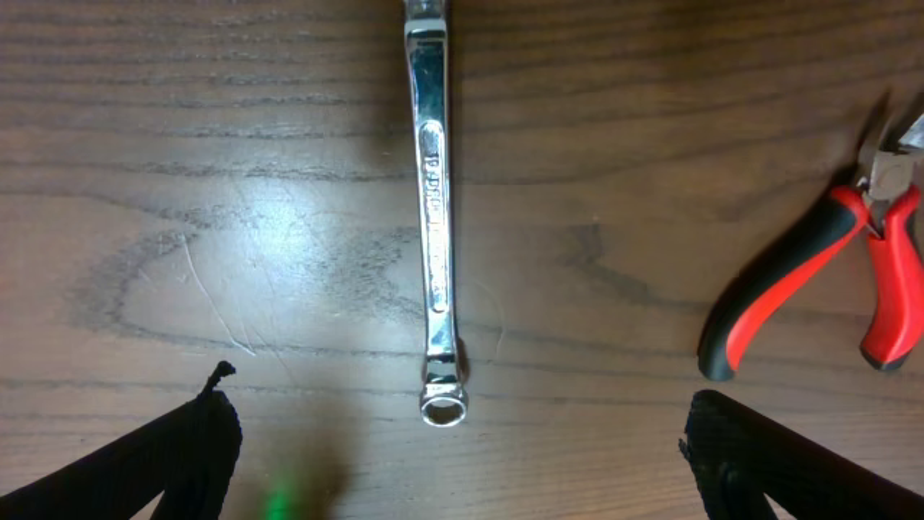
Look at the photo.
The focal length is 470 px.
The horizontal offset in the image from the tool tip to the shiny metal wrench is 0.5 cm to the left.
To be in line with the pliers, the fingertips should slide 13.2 cm to the right.
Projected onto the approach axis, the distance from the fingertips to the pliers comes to 7.1 cm.
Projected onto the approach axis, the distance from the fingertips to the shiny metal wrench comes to 6.6 cm.
